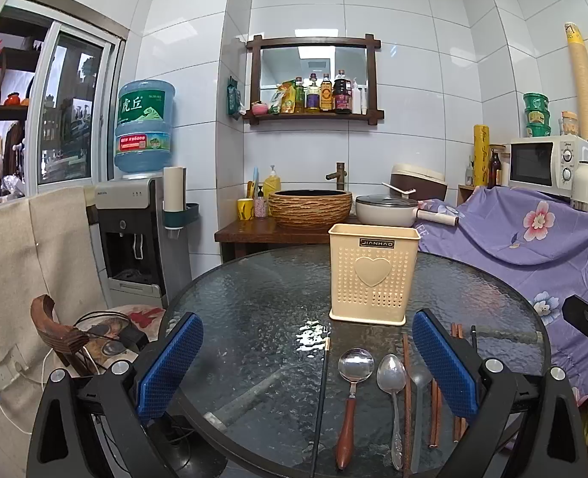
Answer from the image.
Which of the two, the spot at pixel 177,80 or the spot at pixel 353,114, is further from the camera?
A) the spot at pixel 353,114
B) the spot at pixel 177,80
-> A) the spot at pixel 353,114
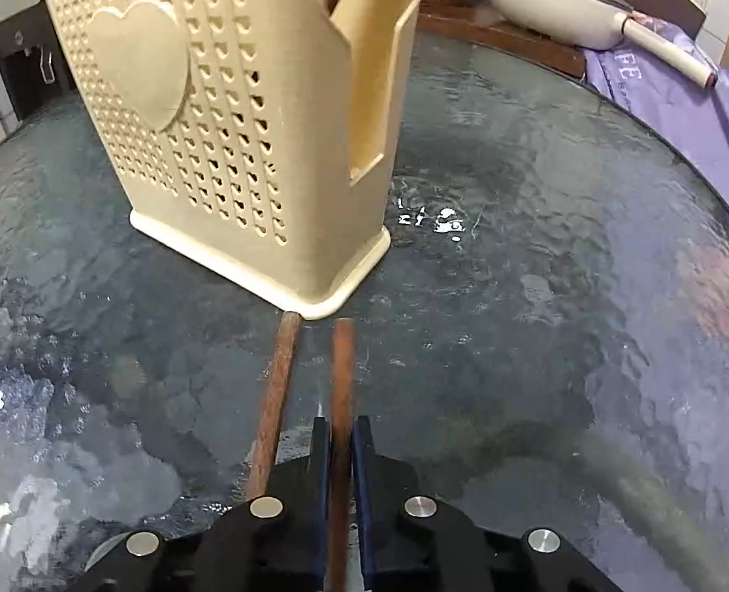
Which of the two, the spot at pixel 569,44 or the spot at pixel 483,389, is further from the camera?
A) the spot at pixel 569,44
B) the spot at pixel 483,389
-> A) the spot at pixel 569,44
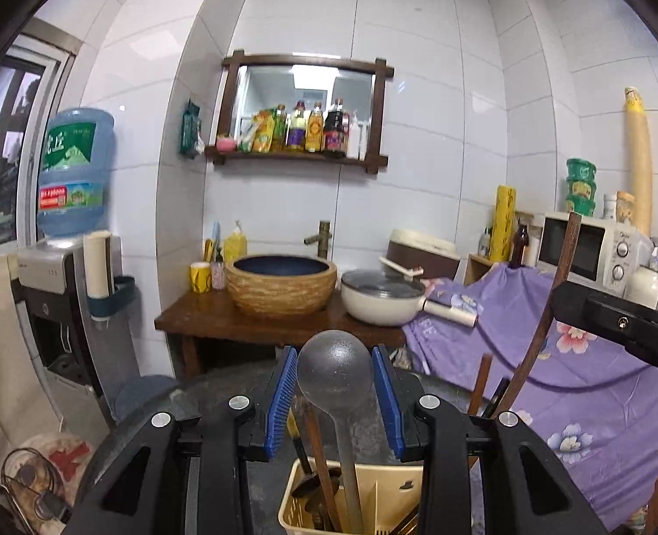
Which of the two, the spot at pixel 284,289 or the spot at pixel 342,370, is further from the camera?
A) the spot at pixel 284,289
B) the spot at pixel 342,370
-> A) the spot at pixel 284,289
